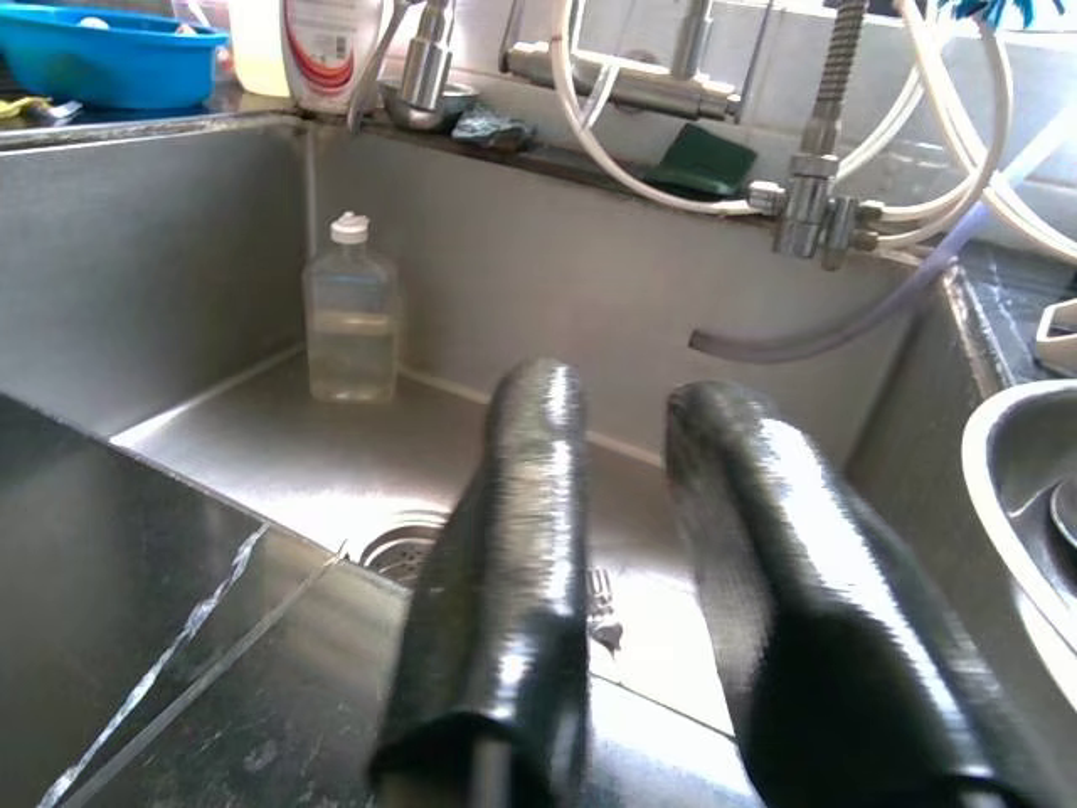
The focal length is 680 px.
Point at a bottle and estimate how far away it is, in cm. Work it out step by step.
Location: (350, 312)
Edge pixels: (352, 211), (352, 401)
Apparent span = 401 − 211 = 190 px
Physical span ≈ 17.3 cm
Distance from the camera = focal length × physical span / apparent span = 680 × 17.3 / 190 = 61.9 cm
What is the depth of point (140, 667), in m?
0.115
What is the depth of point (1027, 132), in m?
0.427
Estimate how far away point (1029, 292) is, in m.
0.376
